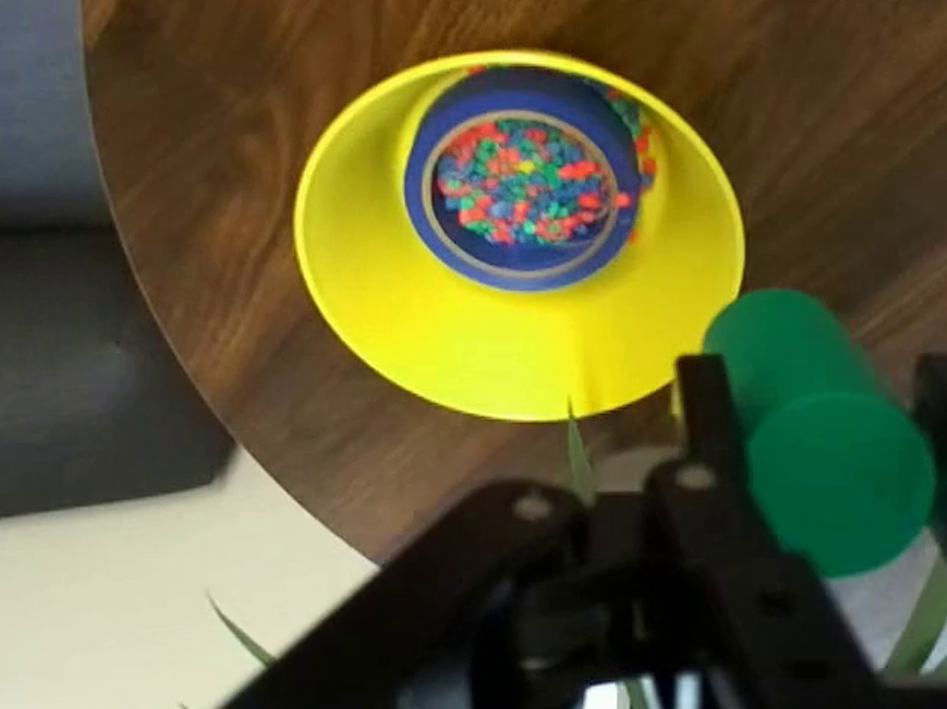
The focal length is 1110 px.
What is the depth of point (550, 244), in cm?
49.3
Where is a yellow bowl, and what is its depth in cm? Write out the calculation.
Location: (509, 355)
Endpoints: (409, 389), (623, 78)
Span in pixels = sqrt((623 - 409)^2 + (389 - 78)^2) = 378 px
Physical span: about 16.0 cm
Depth = focal length * physical span / span in pixels = 1110 * 16.0 / 378 = 47.0 cm
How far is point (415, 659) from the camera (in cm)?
9.5
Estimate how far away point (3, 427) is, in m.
1.229
